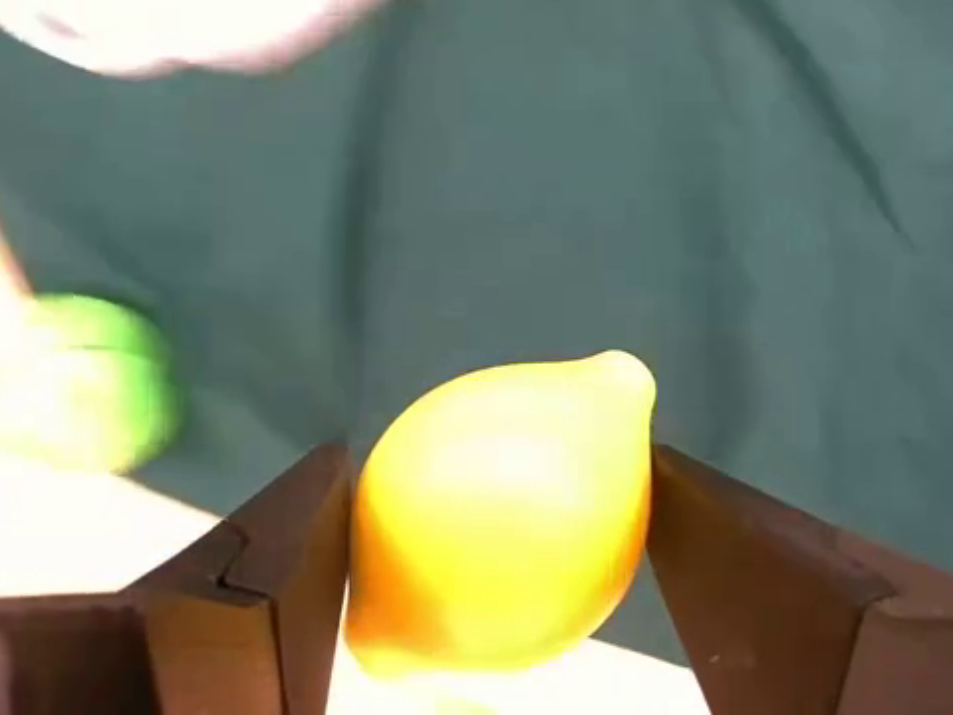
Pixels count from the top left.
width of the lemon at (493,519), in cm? 4.3 cm
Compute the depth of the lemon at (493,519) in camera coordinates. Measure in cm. 8.4 cm
